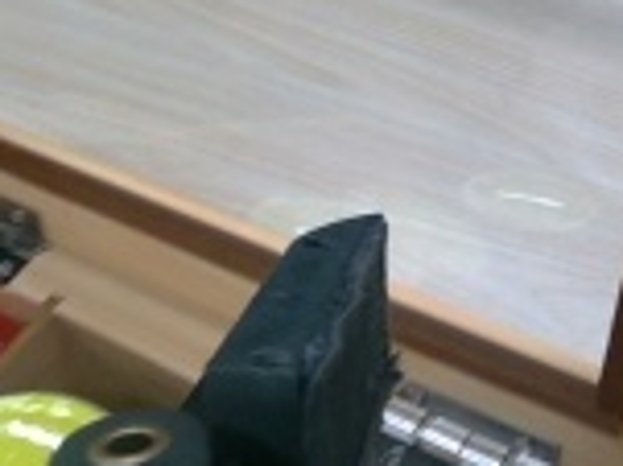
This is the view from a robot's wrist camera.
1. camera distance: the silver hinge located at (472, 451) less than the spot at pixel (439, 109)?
Yes.
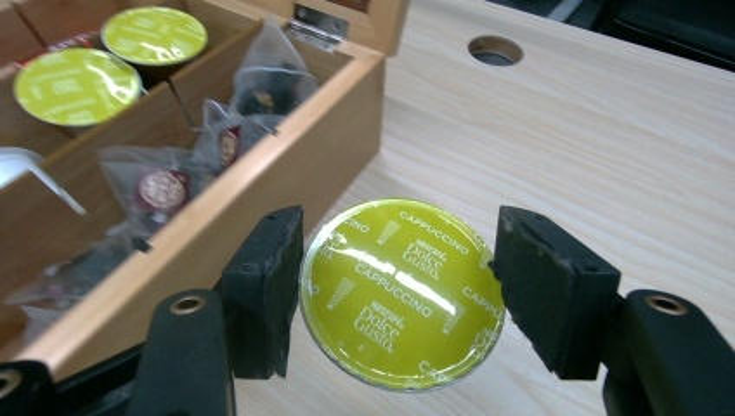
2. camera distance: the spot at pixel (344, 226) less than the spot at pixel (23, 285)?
Yes.
